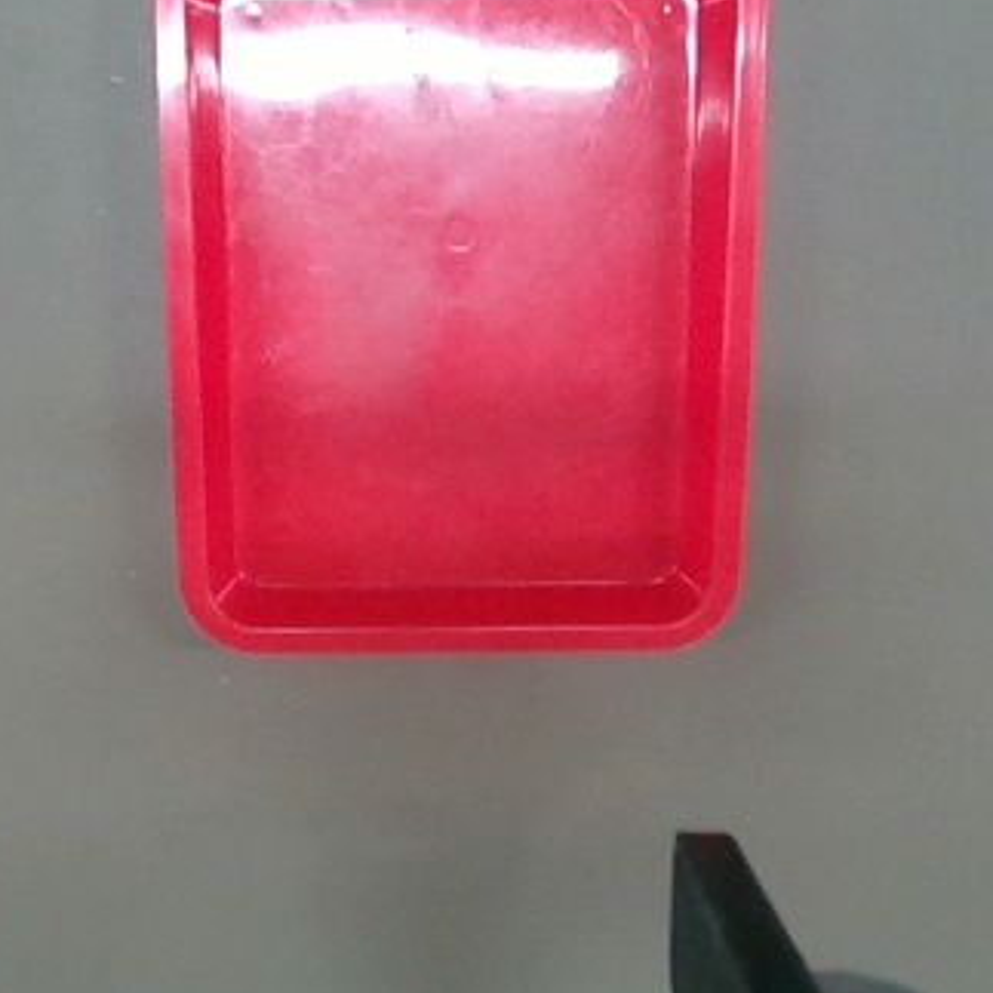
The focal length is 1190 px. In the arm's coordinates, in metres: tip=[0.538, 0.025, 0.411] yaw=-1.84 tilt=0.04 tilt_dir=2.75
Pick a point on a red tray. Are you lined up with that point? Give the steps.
Red tray: pixel (468, 281)
Going straight down, the gripper lands at: (387, 410)
Error right in the picture: about 0.039 m
Error up in the picture: about 0.061 m
Picture right, in the arm's axes = (cos(yaw), sin(yaw)) = (cos(-1.84), sin(-1.84)) = (-0.266, -0.964)
Picture up, in the arm's axes = (-sin(yaw), cos(yaw)) = (0.964, -0.266)
Move = error right * picture right + error up * picture up = 0.039 * (-0.266, -0.964) + 0.061 * (0.964, -0.266) = (0.048, -0.054) m
Goal = tip + move = (0.538, 0.025) + (0.048, -0.054) = (0.586, -0.029) m
Length of the move = sqrt(0.048^2 + (-0.054)^2) = 0.072 m
Lined up (within 0.02 m)? 0.072 >= 0.02, so no
